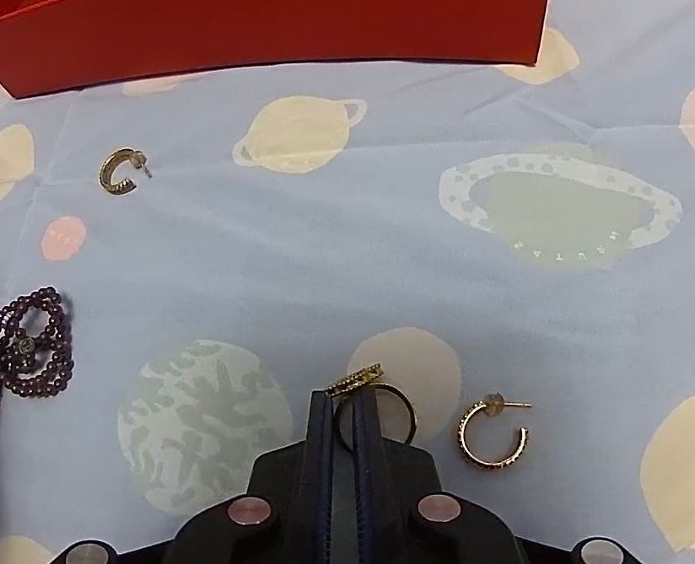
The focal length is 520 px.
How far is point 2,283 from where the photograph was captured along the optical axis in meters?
0.166

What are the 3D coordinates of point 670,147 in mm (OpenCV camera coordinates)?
(104, -43, 142)

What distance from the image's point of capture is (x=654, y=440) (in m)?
0.111

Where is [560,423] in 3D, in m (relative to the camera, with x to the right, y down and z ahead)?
(0.052, 0.035, 0.118)

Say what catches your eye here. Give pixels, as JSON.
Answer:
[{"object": "gold ring", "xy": [384, 408]}, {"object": "gold hoop earring", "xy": [492, 434]}]

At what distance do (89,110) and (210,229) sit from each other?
0.095 metres

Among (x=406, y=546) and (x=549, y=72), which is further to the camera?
(x=549, y=72)

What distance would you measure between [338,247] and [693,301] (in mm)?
103

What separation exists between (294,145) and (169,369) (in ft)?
0.264

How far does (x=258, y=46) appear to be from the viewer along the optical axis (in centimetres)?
17.4

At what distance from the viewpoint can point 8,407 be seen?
0.475ft

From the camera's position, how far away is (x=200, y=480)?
5.00 inches

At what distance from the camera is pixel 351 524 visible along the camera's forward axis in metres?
0.115

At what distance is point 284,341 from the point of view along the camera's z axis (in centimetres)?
13.9

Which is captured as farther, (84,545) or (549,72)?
(549,72)

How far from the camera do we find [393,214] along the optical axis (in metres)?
0.149

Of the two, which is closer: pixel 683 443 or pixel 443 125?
pixel 683 443

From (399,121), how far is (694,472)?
0.135 metres
